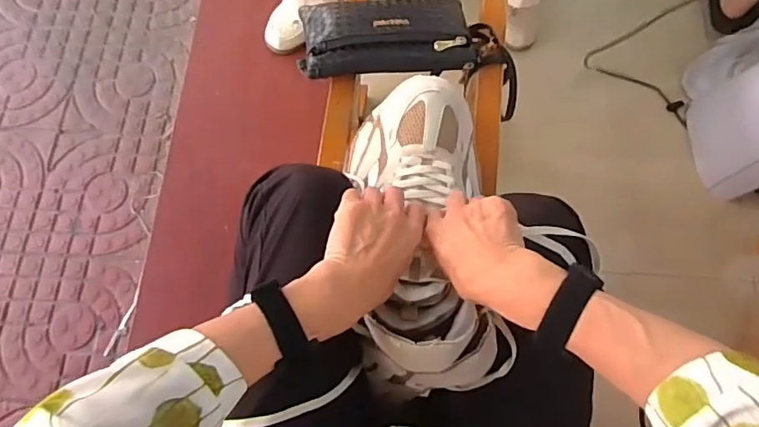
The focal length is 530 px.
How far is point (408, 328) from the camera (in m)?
0.46
